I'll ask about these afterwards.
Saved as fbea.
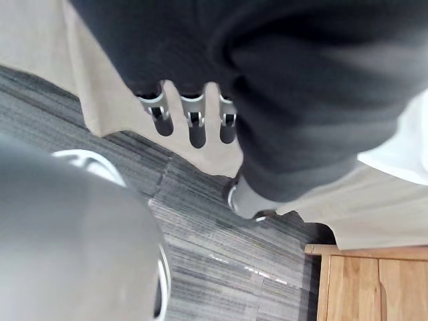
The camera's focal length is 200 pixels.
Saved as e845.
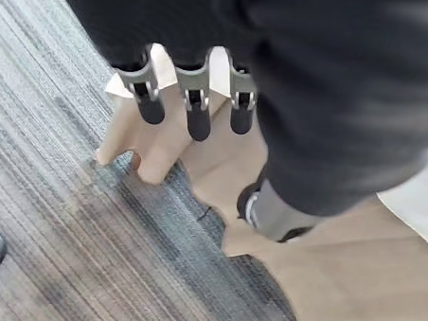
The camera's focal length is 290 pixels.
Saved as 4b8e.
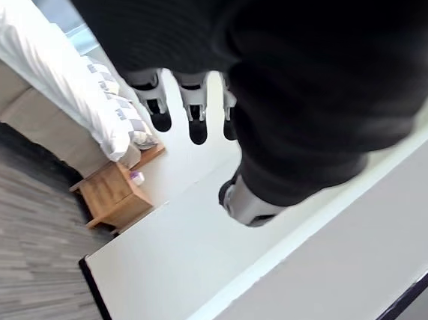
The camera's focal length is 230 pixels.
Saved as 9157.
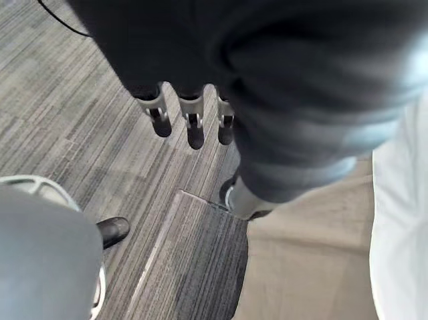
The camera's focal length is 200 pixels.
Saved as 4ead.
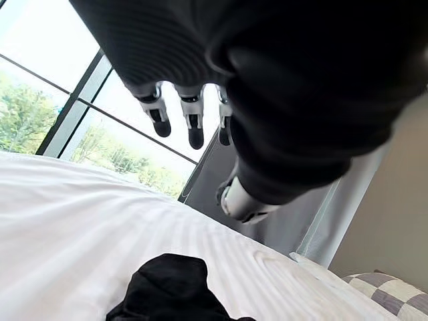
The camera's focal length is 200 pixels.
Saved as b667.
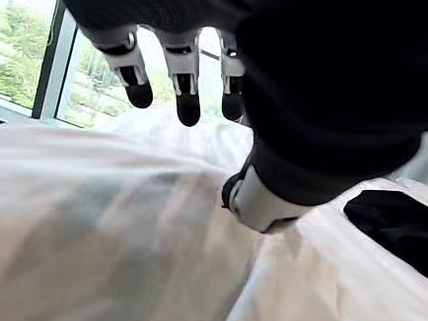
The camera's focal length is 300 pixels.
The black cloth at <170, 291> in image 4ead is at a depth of 0.183 m.
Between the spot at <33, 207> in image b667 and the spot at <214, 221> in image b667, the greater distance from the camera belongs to the spot at <214, 221> in image b667.
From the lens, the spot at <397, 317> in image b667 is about 0.217 m away.
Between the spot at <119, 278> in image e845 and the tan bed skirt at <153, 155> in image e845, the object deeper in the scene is the spot at <119, 278> in image e845.
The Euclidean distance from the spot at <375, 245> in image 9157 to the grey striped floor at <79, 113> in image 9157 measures 0.701 m.
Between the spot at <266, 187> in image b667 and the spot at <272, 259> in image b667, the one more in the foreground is the spot at <266, 187> in image b667.
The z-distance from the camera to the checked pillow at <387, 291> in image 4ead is 0.921 m.
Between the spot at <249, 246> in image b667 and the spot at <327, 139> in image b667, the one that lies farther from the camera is the spot at <249, 246> in image b667.
